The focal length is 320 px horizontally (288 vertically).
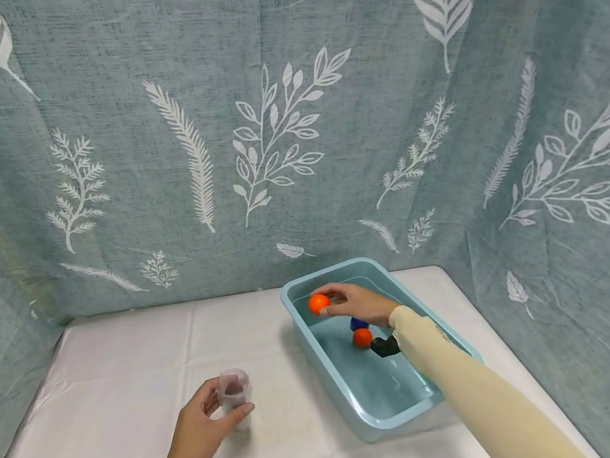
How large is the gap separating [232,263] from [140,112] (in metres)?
0.400

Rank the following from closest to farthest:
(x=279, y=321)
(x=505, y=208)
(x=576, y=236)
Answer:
(x=576, y=236), (x=505, y=208), (x=279, y=321)

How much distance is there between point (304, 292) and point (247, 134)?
14.37 inches

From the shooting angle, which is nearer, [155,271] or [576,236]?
[576,236]

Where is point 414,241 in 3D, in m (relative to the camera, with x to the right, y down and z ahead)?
(0.281, 0.037, 0.846)

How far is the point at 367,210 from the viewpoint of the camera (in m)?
0.728

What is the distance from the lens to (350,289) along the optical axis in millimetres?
585

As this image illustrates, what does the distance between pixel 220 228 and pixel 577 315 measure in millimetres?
678

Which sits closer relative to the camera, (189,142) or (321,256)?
(189,142)

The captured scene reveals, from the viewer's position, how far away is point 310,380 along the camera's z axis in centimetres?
66.2

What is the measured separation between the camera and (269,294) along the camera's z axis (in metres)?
0.870

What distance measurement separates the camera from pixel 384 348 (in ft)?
1.747

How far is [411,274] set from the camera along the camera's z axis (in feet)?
3.091

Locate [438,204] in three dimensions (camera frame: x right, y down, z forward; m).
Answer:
(0.315, -0.065, 0.783)

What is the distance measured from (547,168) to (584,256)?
0.181 meters

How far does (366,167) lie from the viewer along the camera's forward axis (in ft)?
2.121

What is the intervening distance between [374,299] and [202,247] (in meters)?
0.365

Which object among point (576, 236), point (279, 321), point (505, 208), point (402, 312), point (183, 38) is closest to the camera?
point (183, 38)

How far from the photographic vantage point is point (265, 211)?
2.163 ft

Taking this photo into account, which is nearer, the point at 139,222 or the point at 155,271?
the point at 139,222

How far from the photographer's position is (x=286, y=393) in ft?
2.100

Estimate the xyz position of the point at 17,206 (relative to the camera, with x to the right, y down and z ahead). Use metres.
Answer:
(-0.498, -0.044, 0.527)

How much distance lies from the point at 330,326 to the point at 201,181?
464 millimetres
